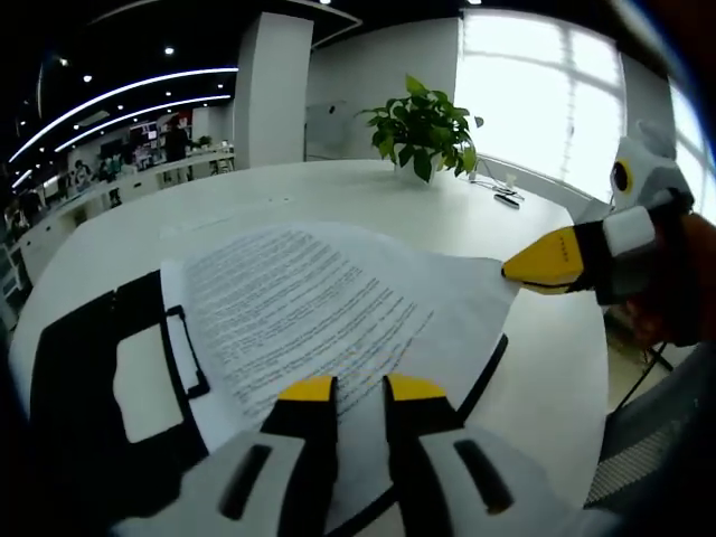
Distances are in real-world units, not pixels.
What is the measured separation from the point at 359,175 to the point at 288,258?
2.067ft

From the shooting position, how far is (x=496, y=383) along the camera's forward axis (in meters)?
0.138

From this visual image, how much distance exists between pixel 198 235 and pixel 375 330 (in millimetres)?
314

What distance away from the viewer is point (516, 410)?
117 millimetres

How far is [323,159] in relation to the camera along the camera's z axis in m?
3.131

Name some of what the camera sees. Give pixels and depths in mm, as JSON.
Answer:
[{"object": "page", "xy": [303, 303], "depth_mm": 180}]

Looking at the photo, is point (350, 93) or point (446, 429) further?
point (350, 93)

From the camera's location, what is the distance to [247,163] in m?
2.242

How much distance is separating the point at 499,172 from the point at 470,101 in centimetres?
77.8

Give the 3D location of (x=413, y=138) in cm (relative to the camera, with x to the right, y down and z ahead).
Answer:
(15.8, -39.1, 61.8)

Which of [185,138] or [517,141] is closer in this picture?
[517,141]

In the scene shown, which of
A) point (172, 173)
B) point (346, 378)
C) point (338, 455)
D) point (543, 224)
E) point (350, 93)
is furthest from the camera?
point (172, 173)

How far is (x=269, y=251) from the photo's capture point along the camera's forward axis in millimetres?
237

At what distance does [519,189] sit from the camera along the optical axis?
1.282 metres

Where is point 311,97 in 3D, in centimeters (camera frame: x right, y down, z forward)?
(-78.2, -272.4, 298.2)

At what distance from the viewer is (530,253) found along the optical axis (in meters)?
0.096

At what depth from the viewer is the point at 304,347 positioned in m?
0.146

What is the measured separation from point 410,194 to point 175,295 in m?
0.561
